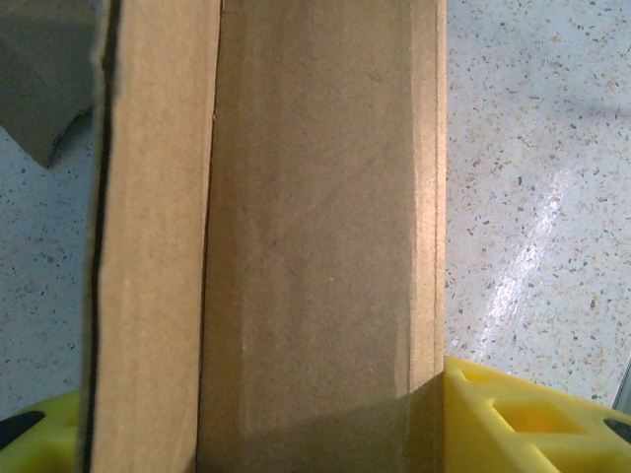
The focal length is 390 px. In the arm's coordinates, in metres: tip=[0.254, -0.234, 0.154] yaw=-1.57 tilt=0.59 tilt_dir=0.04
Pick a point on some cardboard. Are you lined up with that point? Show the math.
Cardboard: at (46, 34)
Going straight down, the gripper lands at: (320, 376)
Gap right in the picture ≈ -0.183 m
Gap up in the picture ≈ 0.182 m
Picture right, in the arm's axes = (cos(yaw), sin(yaw)) = (cos(-1.57), sin(-1.57)) = (0.001, -1.000)
Picture up, in the arm's axes = (-sin(yaw), cos(yaw)) = (1.000, 0.001)
Move = gap right × picture right + gap up × picture up = -0.183 × (0.001, -1.000) + 0.182 × (1.000, 0.001) = (0.182, 0.183) m
Goal = tip + move = (0.254, -0.234) + (0.182, 0.183) = (0.436, -0.051) m
Distance to move = √(0.182² + 0.183²) = 0.258 m
Lined up (within 0.02 m)? 0.258 ≥ 0.02, so no
